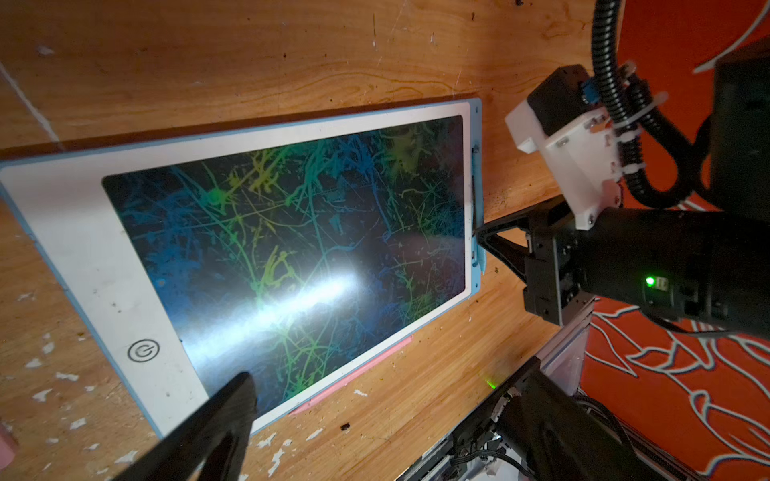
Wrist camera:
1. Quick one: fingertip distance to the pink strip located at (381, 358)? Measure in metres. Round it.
0.16
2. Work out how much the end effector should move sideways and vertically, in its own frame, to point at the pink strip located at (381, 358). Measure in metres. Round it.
left 0.01 and down 0.12
